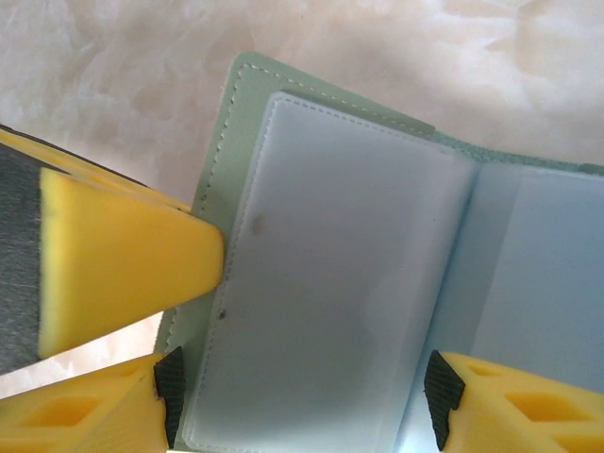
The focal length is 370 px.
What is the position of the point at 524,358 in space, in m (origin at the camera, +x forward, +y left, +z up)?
(0.095, -0.058, -0.033)

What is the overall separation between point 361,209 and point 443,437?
0.057 m

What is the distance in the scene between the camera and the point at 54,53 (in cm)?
24.9

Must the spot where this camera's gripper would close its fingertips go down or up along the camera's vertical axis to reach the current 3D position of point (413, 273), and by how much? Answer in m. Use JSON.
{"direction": "up", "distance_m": 0.024}

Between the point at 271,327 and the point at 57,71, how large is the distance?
25.2cm

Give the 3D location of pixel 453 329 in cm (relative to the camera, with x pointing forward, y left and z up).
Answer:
(10.4, -4.3, -2.8)

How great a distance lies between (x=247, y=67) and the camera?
0.090m

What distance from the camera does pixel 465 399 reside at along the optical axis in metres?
0.072

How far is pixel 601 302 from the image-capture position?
8.9 centimetres

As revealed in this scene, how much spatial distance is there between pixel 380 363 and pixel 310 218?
0.148 feet

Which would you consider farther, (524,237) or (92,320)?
(524,237)

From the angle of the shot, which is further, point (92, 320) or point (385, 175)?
point (385, 175)

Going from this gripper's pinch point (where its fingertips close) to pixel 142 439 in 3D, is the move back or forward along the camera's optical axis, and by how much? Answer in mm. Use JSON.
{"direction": "back", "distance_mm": 20}

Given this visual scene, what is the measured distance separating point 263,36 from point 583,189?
0.435 feet

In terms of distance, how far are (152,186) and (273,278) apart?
12.1cm

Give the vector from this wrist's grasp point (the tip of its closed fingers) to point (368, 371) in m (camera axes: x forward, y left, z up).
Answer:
(0.009, -0.018, -0.003)

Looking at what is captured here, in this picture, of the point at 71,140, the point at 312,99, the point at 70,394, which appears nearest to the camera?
the point at 70,394

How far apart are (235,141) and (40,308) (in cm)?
5.3

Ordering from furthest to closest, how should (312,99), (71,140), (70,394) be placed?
(71,140), (312,99), (70,394)

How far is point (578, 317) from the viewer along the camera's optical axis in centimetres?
9.1

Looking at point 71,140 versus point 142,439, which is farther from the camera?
point 71,140

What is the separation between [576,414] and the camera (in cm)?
6.3

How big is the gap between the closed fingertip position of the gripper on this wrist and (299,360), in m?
0.005

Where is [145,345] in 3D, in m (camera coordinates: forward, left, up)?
(0.181, 0.077, -0.056)

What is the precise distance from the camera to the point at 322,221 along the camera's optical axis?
0.095m

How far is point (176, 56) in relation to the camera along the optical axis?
7.34 inches

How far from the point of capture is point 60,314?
0.222 feet
